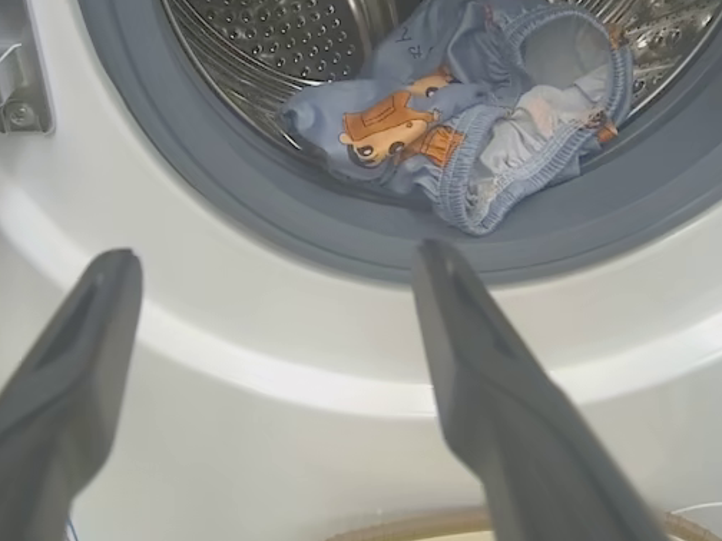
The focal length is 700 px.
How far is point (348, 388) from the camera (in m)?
0.391
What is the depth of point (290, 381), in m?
0.385
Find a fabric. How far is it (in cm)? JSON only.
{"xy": [490, 93], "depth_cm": 40.0}
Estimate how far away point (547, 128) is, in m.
0.389
